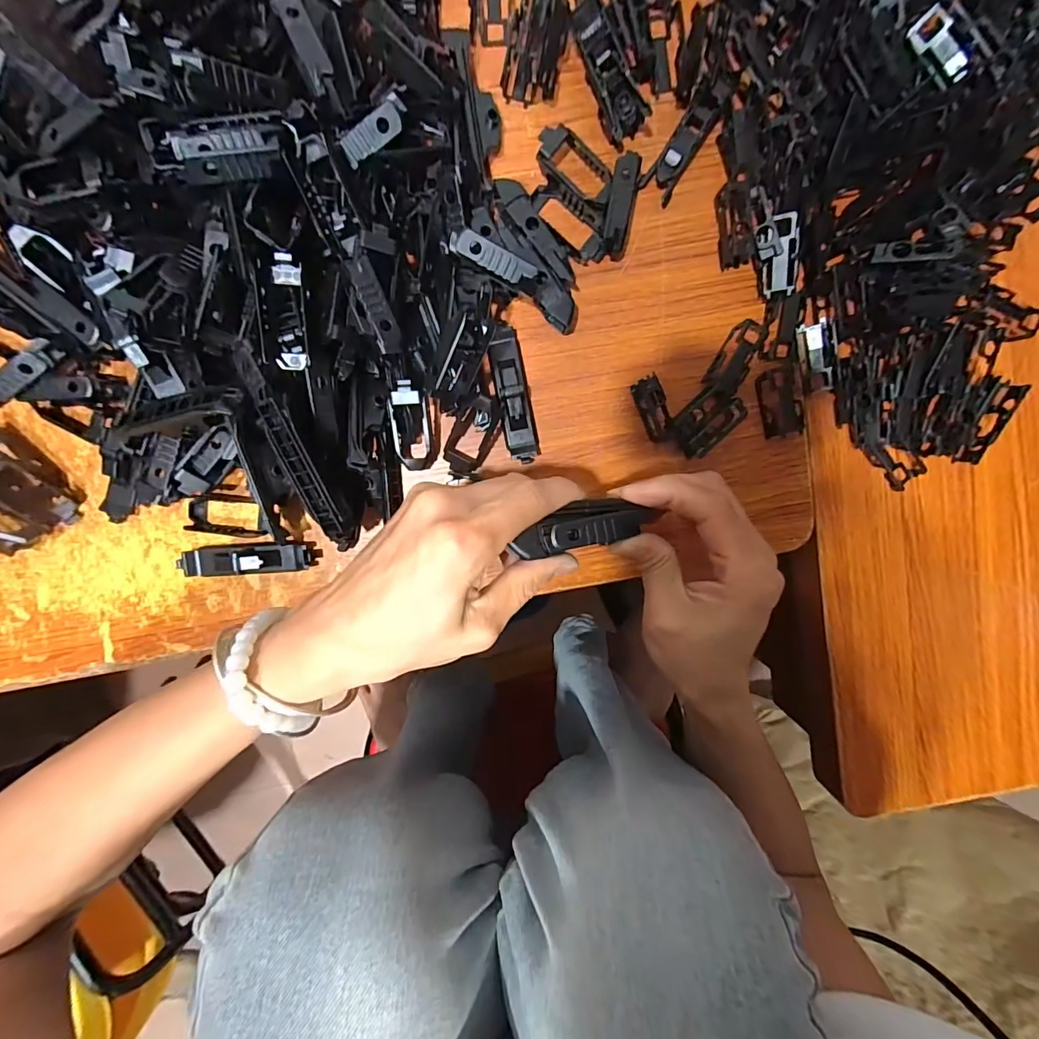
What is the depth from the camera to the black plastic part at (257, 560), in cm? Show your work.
Edges: (177, 564), (320, 555)
Real span parallel to the image plane ≈ 8.9 cm
Span in pixels = √((320 − 177)² + (564 − 555)²) = 143 px
Focal length ≈ 450 px
Distance from the camera = focal length × real span / span in pixels = 450 × 8.9 / 143 = 28.0 cm
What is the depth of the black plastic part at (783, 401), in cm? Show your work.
Edges: (773, 365), (787, 437)
Real span parallel to the image plane ≈ 4.4 cm
Span in pixels = √((787 − 773)² + (437 − 365)²) = 73 px
Distance from the camera = focal length × real span / span in pixels = 450 × 4.4 / 73 = 27.1 cm
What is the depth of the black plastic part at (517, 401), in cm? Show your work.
Edges: (497, 323), (526, 464)
Real span parallel to the image plane ≈ 8.6 cm
Span in pixels = √((526 − 497)² + (464 − 323)²) = 144 px
Distance from the camera = focal length × real span / span in pixels = 450 × 8.6 / 144 = 26.9 cm
